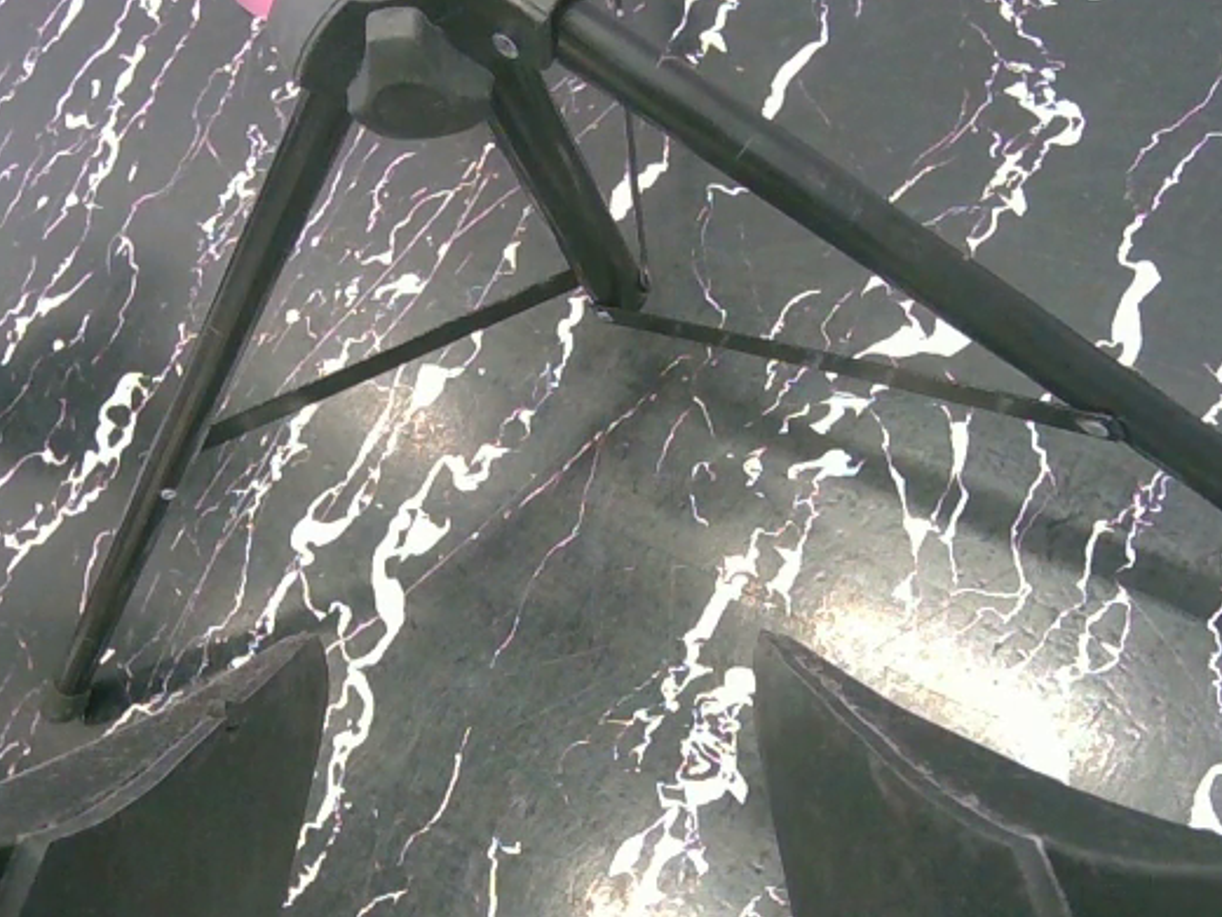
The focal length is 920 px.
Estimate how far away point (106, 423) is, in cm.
42.4
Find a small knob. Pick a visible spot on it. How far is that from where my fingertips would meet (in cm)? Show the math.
Where the fingertips would meet: pixel (536, 659), depth ≈ 14.9 cm
Small knob: pixel (416, 87), depth ≈ 16.6 cm
Ahead = object depth - fingertip depth = 16.6 - 14.9 = 1.7 cm
Right of the fingertips ≈ -2.2 cm
Down from the fingertips ≈ -10.1 cm
Total distance = √(ahead² + right² + down²) = √(1.7² + (-2.2)² + (-10.1)²) = 10.5 cm
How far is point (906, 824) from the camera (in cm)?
8.7
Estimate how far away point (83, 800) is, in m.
0.081
